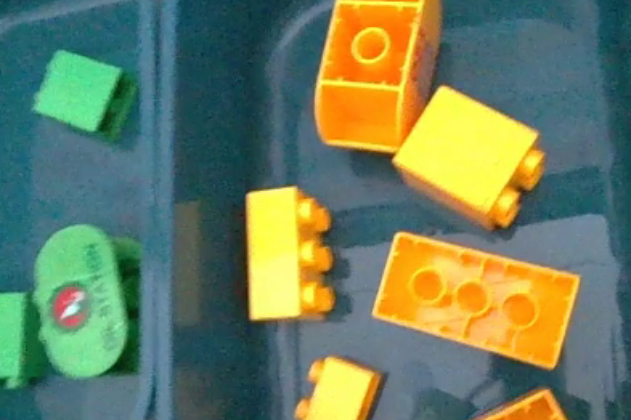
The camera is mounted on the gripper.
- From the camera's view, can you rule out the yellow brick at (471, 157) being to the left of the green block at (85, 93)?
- yes
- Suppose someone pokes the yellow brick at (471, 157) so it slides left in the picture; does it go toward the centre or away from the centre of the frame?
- toward the centre
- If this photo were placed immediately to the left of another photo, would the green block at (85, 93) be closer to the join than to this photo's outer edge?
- no
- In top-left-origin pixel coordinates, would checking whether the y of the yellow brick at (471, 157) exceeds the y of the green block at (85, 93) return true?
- yes
